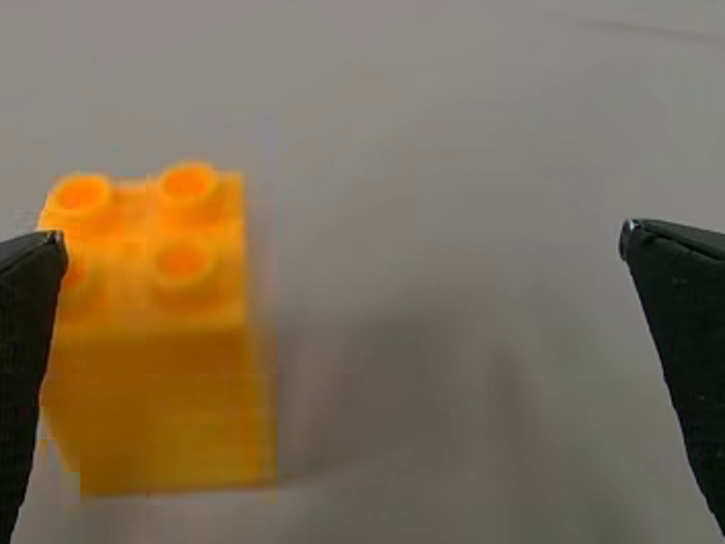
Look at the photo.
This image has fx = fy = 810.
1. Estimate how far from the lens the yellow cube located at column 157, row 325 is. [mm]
That's 105 mm.
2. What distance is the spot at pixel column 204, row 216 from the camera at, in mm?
The depth is 117 mm.
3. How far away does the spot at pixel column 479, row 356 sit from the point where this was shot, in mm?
Its depth is about 148 mm.
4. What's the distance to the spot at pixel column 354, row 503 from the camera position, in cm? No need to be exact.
The camera is 13 cm from the spot at pixel column 354, row 503.
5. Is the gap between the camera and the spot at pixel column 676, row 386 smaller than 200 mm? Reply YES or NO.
YES
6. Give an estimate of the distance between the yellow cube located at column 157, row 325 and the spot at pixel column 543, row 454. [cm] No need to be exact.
7 cm
